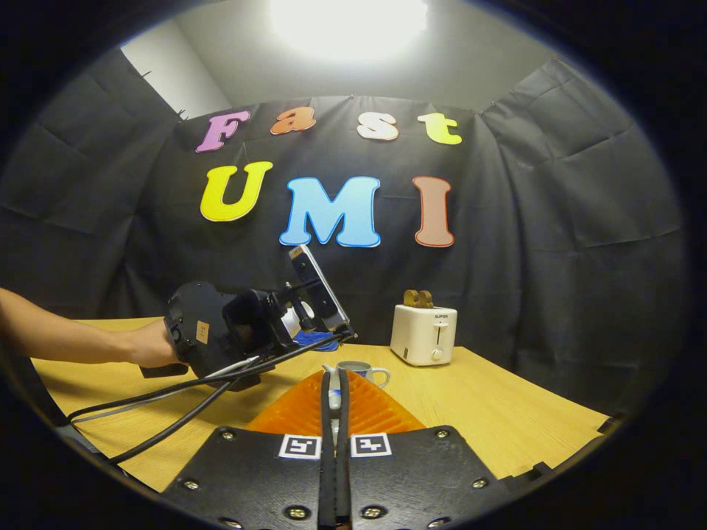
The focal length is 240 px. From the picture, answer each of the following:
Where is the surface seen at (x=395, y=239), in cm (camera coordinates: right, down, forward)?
(14.9, -10.2, 81.4)

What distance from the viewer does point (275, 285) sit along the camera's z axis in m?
0.80

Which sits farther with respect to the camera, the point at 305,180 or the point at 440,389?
the point at 305,180

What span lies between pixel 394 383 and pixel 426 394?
81 mm

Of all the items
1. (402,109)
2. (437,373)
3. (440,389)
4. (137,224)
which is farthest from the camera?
(402,109)

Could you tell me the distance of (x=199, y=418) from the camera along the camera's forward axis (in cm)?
18.3

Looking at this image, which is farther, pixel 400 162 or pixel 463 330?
pixel 400 162

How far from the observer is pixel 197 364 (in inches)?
6.10

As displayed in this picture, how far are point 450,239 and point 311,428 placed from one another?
0.85 m

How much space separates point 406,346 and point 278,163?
3.020 ft

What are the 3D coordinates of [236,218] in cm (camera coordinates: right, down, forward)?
(-44.4, -20.8, 79.4)

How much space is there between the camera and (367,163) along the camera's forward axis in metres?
0.87

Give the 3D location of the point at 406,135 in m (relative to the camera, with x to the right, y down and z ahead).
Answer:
(0.263, -0.677, 0.900)

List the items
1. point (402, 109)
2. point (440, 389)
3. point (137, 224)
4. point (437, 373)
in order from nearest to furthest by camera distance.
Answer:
point (440, 389) < point (437, 373) < point (137, 224) < point (402, 109)

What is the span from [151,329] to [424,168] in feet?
3.31

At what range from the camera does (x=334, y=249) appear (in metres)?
0.81

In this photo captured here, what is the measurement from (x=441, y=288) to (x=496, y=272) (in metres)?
0.22

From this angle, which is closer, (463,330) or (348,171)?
(463,330)

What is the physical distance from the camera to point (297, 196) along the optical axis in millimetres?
841

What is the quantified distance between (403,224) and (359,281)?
28.6 centimetres

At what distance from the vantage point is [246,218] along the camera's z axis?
2.693 ft

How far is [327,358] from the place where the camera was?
1.889ft

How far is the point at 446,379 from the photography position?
424 mm
